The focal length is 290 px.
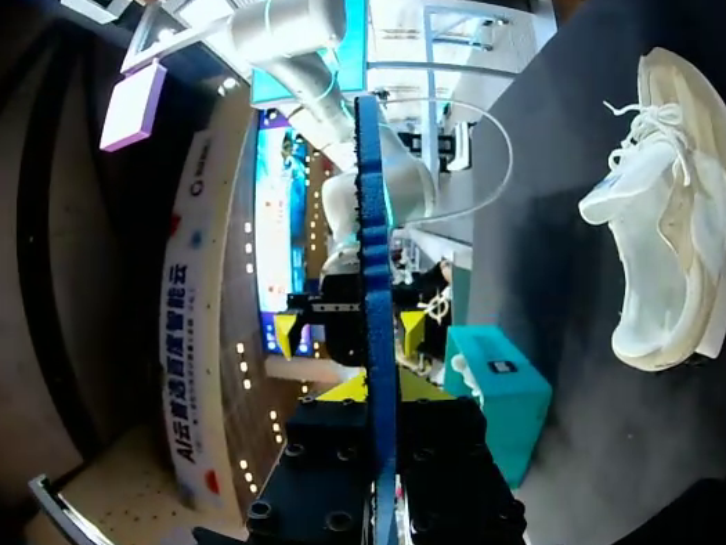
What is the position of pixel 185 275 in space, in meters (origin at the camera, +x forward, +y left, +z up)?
(4.636, 3.229, -0.103)

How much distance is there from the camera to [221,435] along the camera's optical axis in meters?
4.55

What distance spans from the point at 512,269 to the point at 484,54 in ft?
9.75

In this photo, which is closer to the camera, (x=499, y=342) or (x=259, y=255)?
(x=499, y=342)

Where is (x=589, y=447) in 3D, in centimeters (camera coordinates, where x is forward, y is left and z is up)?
(27.1, -31.9, -26.5)

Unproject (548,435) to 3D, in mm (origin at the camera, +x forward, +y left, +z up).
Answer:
(398, -330, -308)

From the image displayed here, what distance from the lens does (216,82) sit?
12.660 ft

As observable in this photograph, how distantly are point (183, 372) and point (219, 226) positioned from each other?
2.81m

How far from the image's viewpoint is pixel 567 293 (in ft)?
1.30

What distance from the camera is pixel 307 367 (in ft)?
21.49

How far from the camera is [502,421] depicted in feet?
1.41

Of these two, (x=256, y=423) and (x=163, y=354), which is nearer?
(x=163, y=354)

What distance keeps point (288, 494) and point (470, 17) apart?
3394mm

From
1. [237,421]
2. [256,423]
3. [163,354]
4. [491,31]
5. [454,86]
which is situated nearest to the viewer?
[491,31]

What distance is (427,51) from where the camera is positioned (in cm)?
179.2

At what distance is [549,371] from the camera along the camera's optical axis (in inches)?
17.21

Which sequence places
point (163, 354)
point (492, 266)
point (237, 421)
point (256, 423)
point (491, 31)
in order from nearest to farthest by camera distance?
point (492, 266) → point (491, 31) → point (163, 354) → point (237, 421) → point (256, 423)

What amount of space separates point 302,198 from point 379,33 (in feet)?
13.28

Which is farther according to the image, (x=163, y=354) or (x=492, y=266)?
(x=163, y=354)

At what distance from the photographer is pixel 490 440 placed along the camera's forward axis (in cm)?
43.8

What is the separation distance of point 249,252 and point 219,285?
1.64m

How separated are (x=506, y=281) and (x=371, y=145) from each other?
70.6 cm

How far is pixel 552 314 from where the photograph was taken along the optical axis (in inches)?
17.58
